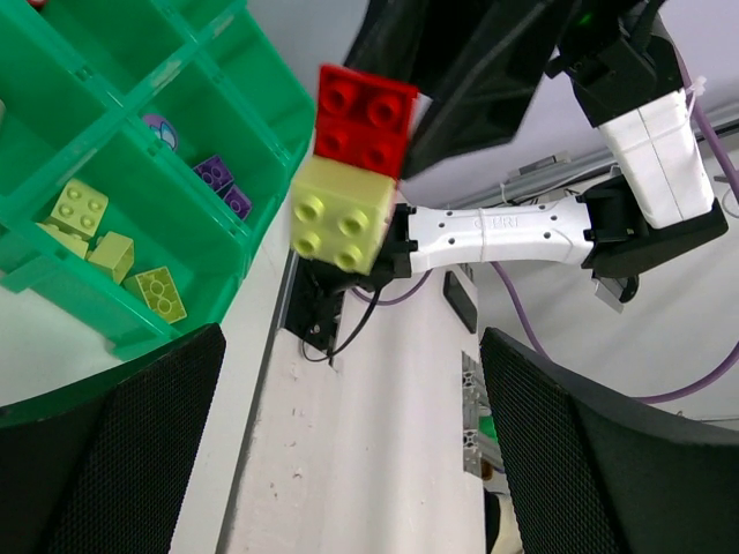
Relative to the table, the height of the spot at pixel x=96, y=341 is 0.0 centimetres.
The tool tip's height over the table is 27.5 centimetres.
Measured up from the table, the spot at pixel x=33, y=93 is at 4.0 centimetres.
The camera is 36.0 centimetres above the table.
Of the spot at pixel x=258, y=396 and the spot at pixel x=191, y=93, the spot at pixel x=258, y=396 is lower.
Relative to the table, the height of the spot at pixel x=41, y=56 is 7.3 centimetres.
